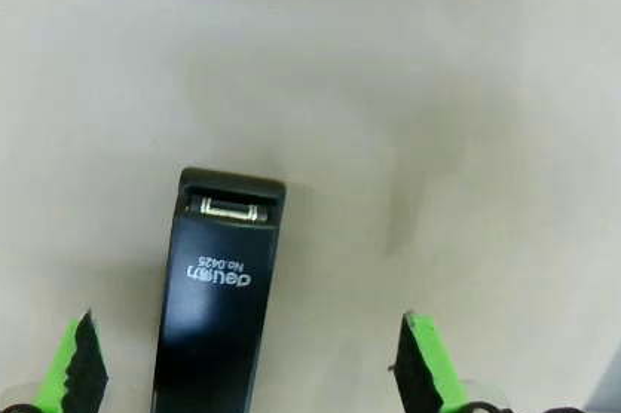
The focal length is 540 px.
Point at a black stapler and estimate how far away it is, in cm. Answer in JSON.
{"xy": [211, 342], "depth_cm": 13.8}
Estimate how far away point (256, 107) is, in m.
0.161
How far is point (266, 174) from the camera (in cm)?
16.7
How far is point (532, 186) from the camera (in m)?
0.165
